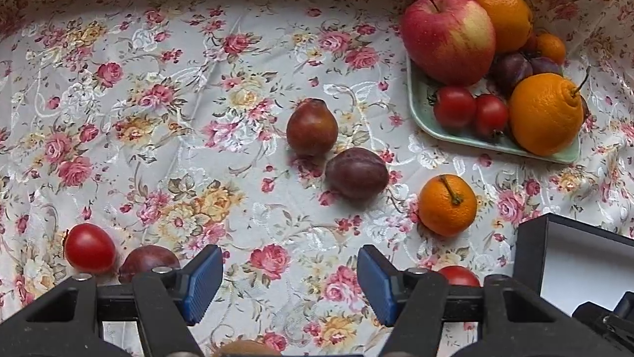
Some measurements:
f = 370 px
(1) gripper aperture needed for the plum? Answer in cm.
Solution: 3.8 centimetres
(2) Say the depth of the plum. Answer in cm.
Solution: 23.4 centimetres
